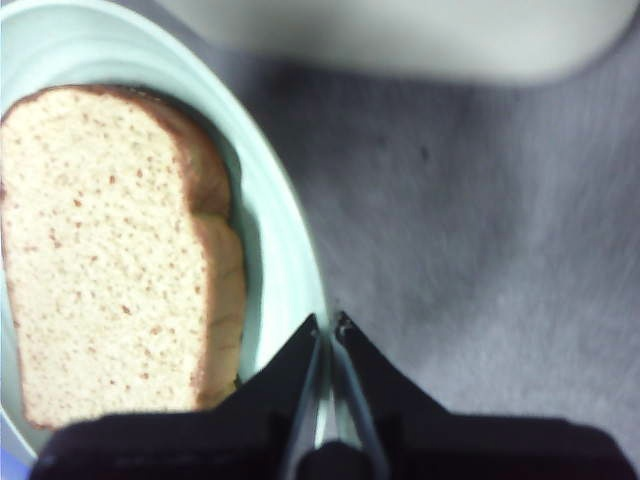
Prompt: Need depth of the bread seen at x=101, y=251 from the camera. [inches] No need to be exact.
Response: ~7 inches

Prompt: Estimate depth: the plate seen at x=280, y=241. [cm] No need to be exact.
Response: ~16 centimeters

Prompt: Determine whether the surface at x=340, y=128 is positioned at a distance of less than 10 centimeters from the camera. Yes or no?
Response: no

